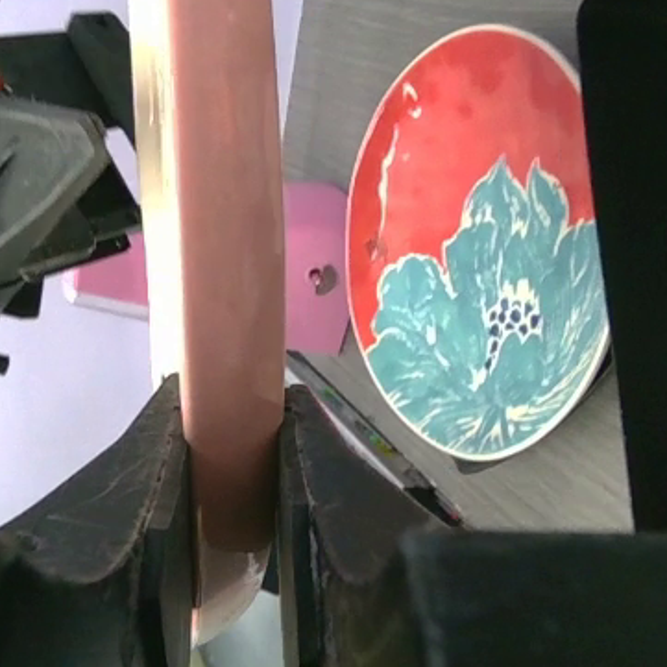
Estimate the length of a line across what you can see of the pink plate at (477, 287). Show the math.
Physical size ≈ 21.4 cm
Opposite edges: (445, 37), (496, 459)
Apparent size = √((496 − 445)² + (459 − 37)²) = 425 px
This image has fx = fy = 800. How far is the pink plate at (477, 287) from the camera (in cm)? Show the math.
Depth = focal length × physical size ÷ apparent size = 800 × 21.4 ÷ 425 = 40.3 cm
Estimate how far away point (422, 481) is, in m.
0.50
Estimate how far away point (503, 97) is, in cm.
38.9
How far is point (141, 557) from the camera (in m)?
0.07
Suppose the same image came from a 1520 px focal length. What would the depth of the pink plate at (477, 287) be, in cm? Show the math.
Depth = focal length × physical size ÷ apparent size = 1520 × 21.4 ÷ 425 = 76.5 cm
